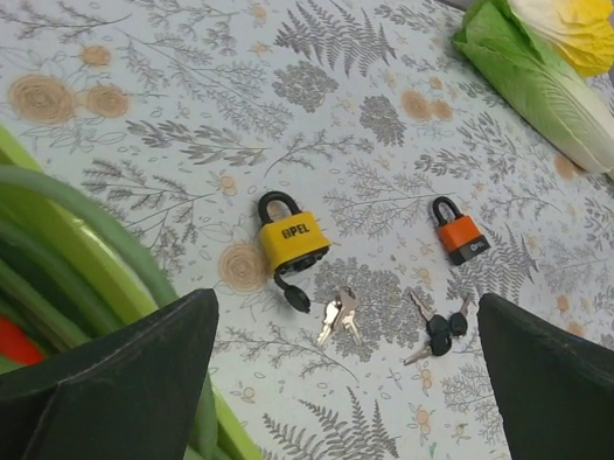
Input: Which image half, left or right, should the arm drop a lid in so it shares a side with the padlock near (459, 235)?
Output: right
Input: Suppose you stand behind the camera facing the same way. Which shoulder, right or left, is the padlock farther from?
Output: left
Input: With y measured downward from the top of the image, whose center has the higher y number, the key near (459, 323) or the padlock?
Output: the key
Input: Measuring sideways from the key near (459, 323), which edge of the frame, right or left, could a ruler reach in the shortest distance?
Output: right
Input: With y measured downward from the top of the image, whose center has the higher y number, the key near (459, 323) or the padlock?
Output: the key
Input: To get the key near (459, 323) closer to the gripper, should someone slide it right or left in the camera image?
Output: left
